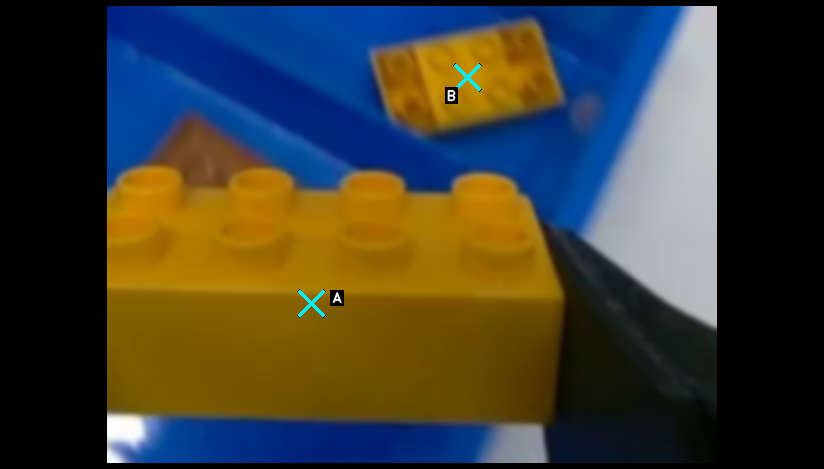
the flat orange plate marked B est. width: 3 cm.
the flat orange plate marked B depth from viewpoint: 35 cm.
